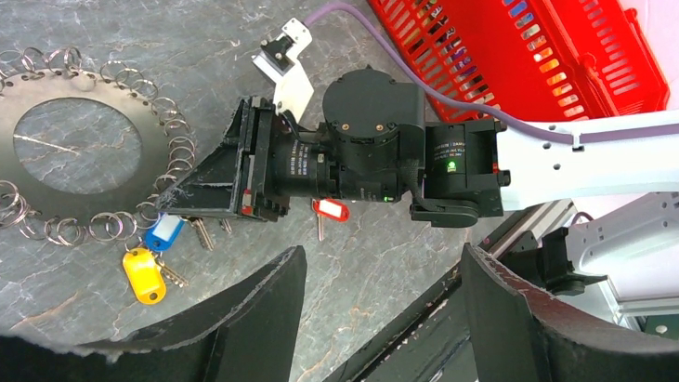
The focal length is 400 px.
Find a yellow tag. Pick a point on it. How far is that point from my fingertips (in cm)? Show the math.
Where the fingertips would meet: at (383, 250), depth ≈ 14.9 cm
Yellow tag: at (142, 269), depth ≈ 32.9 cm
Ahead = object depth − fingertip depth = 32.9 − 14.9 = 18.0 cm
Right of the fingertips ≈ -20.1 cm
Down from the fingertips ≈ 3.9 cm
Total distance = √(ahead² + right² + down²) = √(18.0² + (-20.1)² + 3.9²) = 27.3 cm
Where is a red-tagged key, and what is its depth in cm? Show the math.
Location: (339, 213)
Edge pixels: (313, 202), (348, 215)
Span in pixels = √((348 − 313)² + (215 − 202)²) = 37 px
Real span ≈ 4.6 cm
Distance from the camera = focal length × real span / span in pixels = 400 × 4.6 / 37 = 49.7 cm
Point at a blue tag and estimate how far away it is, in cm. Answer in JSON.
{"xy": [161, 235], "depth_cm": 34.4}
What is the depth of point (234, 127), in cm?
33.4
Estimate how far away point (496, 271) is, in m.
0.111
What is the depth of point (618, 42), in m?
0.679
